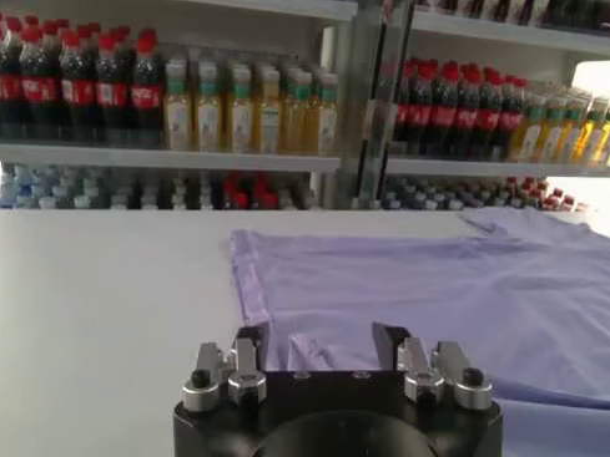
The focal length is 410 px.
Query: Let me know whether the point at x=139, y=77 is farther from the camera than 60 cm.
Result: Yes.
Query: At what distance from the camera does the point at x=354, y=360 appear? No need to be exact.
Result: About 29 cm.
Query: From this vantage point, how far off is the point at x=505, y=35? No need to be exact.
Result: About 107 cm.
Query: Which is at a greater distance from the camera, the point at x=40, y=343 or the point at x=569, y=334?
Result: The point at x=569, y=334.
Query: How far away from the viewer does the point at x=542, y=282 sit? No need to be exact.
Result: About 43 cm.
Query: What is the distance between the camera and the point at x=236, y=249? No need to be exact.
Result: About 42 cm.
